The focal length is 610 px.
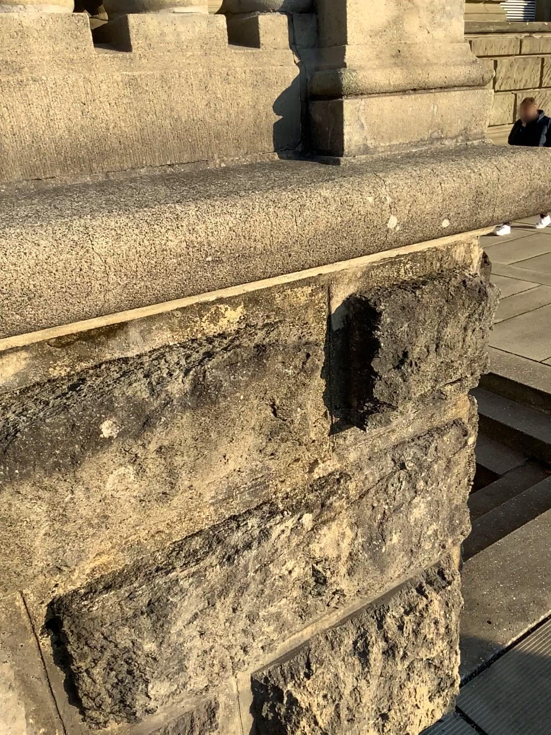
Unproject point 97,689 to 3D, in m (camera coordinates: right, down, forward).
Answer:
(-0.35, 0.65, 1.21)

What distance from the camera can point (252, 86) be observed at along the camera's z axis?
3.81ft

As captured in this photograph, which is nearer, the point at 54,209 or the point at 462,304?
the point at 54,209

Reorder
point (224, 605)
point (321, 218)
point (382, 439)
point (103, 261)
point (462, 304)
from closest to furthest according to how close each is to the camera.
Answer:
point (103, 261) < point (321, 218) < point (224, 605) < point (462, 304) < point (382, 439)

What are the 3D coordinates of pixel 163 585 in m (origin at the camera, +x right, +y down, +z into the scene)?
(-0.21, 0.43, 1.15)

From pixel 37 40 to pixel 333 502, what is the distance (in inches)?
41.5

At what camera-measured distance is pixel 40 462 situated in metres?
0.87

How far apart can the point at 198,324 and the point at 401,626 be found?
1069 mm

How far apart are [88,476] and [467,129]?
1.05 meters

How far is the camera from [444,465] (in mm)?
1606

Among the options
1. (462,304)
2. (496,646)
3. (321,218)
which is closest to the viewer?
(321,218)

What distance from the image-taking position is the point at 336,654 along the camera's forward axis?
5.03ft

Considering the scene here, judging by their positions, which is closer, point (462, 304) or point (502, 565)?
point (462, 304)

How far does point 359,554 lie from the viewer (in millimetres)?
1423

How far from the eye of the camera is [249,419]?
3.62ft

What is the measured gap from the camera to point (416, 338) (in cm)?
131

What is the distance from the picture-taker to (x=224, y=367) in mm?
1023

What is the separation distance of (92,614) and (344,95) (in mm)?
1076

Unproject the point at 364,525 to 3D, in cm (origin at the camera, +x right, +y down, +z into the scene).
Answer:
(21, 39, 144)

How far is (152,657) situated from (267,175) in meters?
0.94

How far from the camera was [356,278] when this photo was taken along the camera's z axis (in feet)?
4.21

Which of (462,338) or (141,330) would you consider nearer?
(141,330)

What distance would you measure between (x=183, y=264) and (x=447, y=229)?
588 millimetres
